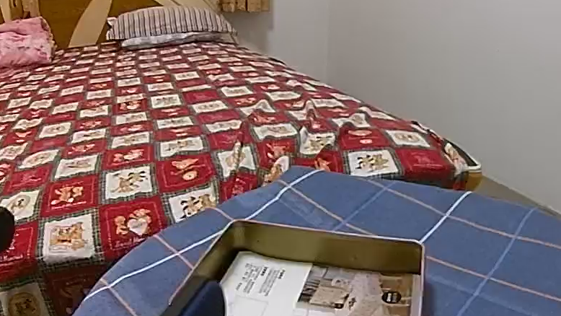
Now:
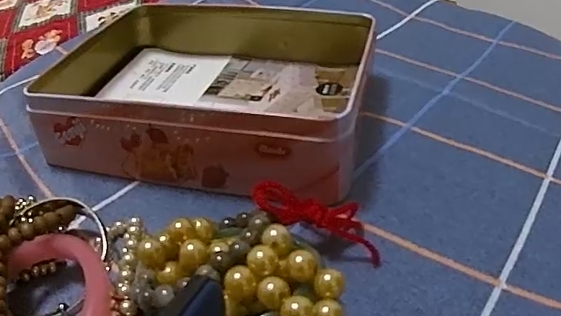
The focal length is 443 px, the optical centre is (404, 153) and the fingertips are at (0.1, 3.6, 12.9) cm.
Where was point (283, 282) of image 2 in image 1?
out of view
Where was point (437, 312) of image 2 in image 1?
out of view
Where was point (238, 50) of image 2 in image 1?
[317, 258]
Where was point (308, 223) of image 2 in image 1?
out of view
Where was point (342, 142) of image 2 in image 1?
out of view
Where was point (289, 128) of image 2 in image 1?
out of view
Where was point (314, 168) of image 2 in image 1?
out of view
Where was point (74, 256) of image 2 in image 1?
out of view
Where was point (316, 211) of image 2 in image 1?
out of view
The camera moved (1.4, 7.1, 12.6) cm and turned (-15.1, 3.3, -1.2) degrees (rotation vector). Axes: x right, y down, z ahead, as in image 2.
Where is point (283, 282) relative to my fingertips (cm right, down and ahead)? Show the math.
In image 1: out of view, so can't triangulate
Depth by eye ≈ 13.8 cm
Right of the camera ≈ -4.0 cm
Down from the camera ≈ 4.3 cm
Offset = (right, down, depth) - fingertips = (-4.0, 4.3, 13.8) - (0.1, 3.6, 12.9) = (-4.1, 0.7, 0.9) cm
If I closed now, would that point be between the fingertips? maybe
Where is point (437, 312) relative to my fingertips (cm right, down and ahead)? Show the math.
In image 1: out of view, so can't triangulate
Depth by eye ≈ 17.1 cm
Right of the camera ≈ 1.3 cm
Down from the camera ≈ 6.4 cm
Offset = (right, down, depth) - fingertips = (1.3, 6.4, 17.1) - (0.1, 3.6, 12.9) = (1.2, 2.8, 4.2) cm
If I closed now, would that point be between the fingertips? no
